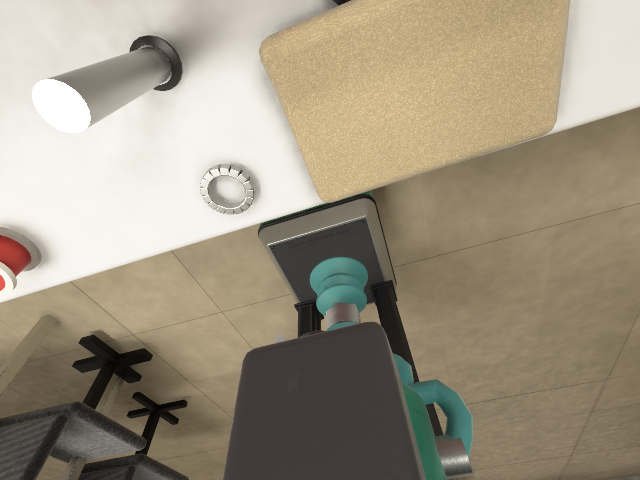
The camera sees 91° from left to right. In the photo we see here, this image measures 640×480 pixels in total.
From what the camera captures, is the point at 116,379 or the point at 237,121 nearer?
the point at 237,121

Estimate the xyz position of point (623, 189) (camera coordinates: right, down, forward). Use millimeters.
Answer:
(1360, -226, 1406)

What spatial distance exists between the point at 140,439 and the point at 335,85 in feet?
6.837

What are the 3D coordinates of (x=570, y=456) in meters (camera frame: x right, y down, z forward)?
(2.848, 2.462, 3.565)

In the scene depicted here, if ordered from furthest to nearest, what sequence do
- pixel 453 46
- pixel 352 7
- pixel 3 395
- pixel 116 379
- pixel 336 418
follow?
pixel 3 395
pixel 116 379
pixel 453 46
pixel 352 7
pixel 336 418

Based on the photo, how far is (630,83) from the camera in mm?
394

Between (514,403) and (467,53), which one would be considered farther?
(514,403)

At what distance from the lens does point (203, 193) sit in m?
0.450

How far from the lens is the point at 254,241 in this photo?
150.8cm

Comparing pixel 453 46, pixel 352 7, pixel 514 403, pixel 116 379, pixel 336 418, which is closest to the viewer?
pixel 336 418

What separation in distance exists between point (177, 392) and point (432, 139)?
8.652ft

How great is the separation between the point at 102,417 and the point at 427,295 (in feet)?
5.847

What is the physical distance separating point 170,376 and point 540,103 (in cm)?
253.4

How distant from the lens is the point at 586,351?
7.283 feet

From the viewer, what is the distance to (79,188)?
45.4cm

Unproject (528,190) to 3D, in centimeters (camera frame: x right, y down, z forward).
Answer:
(92.4, -21.9, 139.0)

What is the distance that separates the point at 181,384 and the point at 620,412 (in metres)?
3.852

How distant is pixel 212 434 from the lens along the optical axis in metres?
2.842

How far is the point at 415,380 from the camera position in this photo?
1015mm

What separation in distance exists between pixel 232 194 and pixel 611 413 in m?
4.063

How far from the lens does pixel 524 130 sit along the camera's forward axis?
39.0cm

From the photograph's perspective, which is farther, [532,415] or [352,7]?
[532,415]

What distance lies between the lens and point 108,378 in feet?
6.105
